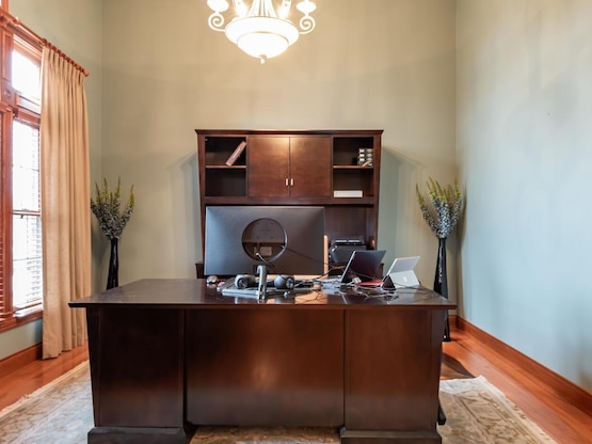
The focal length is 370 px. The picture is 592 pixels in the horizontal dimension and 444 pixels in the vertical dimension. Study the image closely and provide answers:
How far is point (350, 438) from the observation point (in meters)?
1.77

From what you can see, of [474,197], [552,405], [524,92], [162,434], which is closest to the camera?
[162,434]

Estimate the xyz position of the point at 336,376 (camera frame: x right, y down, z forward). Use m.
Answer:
(0.20, 0.76, 1.81)

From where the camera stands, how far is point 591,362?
2.16 metres

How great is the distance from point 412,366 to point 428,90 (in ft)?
11.3

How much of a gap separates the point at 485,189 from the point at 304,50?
2.49 meters

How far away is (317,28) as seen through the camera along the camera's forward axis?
428 centimetres

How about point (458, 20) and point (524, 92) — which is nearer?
point (524, 92)

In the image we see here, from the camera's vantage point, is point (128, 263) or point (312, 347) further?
point (128, 263)

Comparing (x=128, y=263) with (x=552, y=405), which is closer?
(x=552, y=405)

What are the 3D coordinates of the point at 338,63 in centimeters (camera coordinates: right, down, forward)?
(49, -181, 427)

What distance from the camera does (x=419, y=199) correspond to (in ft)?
13.5

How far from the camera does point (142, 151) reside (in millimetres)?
4294

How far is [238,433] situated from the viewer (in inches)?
76.6

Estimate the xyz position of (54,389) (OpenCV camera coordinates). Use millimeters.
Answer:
(-1623, 1126, 2535)

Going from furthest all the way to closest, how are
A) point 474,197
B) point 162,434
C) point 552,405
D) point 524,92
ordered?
point 474,197, point 524,92, point 552,405, point 162,434

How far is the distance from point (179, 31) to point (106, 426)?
405 centimetres

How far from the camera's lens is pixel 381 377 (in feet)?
5.84

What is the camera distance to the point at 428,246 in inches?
166

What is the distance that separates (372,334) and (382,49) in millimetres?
3589

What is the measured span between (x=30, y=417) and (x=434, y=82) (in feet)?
15.2

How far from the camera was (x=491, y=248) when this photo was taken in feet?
11.2

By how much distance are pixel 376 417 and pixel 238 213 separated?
1.20 metres
